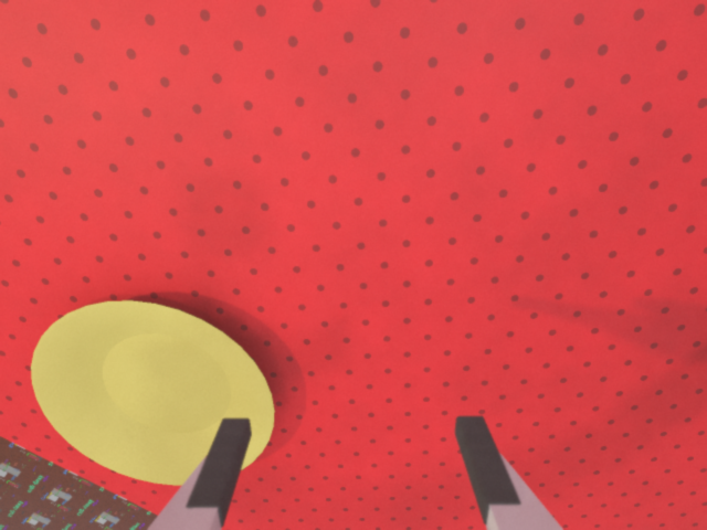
- camera-to-plate at 147,388 distance (cm): 29
- 3D dist the plate at 147,388 to the spot at pixel 523,287 (cm): 29
- closest between the spot at pixel 126,278 and the spot at pixel 236,75: spot at pixel 236,75
